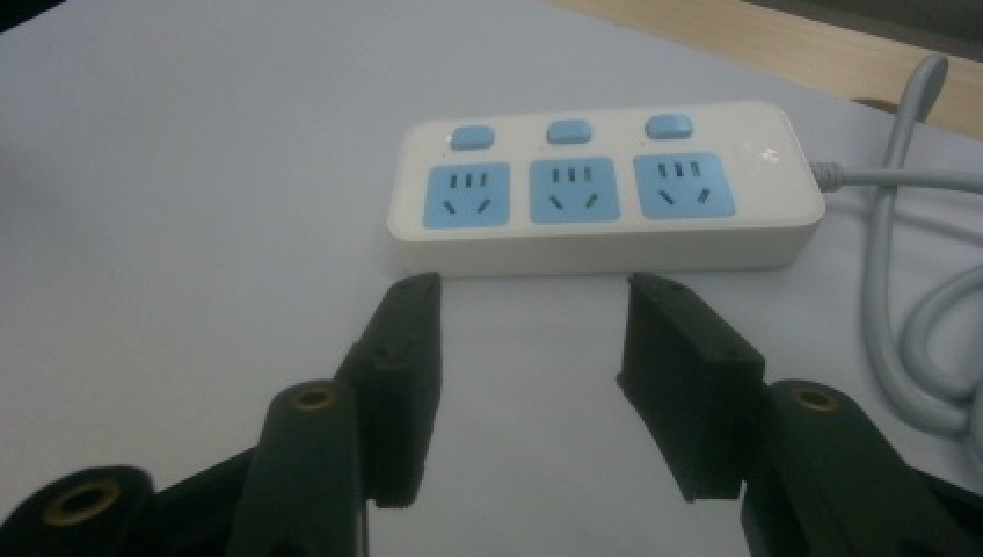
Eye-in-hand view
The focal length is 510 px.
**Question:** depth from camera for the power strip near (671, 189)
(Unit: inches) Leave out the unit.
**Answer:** 7.7

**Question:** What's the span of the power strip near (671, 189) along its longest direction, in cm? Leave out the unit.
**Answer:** 16.6

